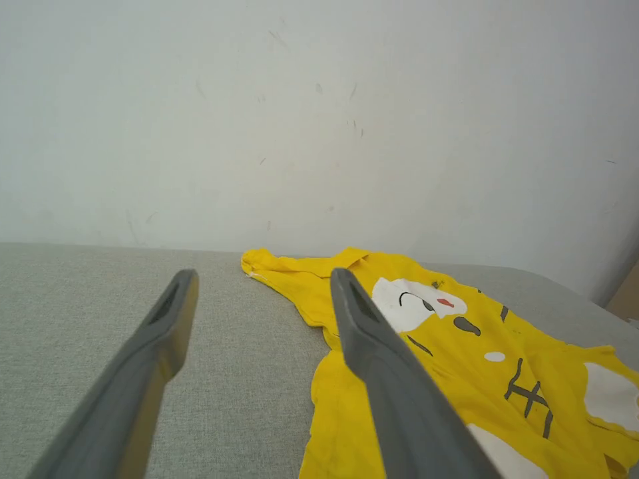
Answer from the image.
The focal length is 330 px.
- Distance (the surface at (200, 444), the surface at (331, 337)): 6 in
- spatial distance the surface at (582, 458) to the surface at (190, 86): 24 in
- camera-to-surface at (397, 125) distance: 25 in
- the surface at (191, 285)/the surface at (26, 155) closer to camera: the surface at (191, 285)
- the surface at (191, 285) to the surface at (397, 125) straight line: 24 in
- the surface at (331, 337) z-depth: 12 in
